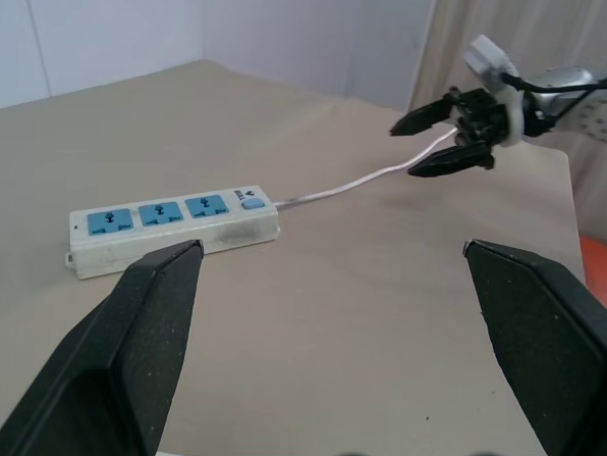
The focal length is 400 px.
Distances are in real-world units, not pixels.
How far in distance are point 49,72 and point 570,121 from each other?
2.467ft

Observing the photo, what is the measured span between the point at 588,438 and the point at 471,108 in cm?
41.6

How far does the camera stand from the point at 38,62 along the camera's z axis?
0.621 meters

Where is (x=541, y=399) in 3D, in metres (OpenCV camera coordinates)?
(0.044, 0.032, 0.074)

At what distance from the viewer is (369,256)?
0.384 m

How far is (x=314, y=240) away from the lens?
1.297 feet

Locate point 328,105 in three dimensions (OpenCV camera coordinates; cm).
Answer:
(4.8, -23.9, 77.9)

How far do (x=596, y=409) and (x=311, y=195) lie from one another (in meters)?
0.406

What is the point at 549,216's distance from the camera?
49.2cm

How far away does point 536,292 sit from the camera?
7.5 cm

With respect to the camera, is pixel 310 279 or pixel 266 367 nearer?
pixel 266 367

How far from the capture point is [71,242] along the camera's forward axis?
31.3 cm

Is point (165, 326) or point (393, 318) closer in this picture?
point (165, 326)

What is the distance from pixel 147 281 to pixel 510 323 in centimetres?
7.3

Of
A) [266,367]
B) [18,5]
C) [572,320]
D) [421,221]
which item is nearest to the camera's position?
[572,320]

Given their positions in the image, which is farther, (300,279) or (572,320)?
(300,279)

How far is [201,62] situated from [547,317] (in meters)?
0.993

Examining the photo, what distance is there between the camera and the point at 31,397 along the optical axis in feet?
0.180

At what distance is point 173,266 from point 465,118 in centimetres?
41.9

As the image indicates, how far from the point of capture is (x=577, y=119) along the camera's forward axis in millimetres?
421

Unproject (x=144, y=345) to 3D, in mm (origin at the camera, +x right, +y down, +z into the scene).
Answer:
(-27, 20, 67)

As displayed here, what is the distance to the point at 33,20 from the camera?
0.594 m

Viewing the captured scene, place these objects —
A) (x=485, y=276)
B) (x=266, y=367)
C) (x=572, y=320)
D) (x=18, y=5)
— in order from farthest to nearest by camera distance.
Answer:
(x=18, y=5) → (x=266, y=367) → (x=485, y=276) → (x=572, y=320)
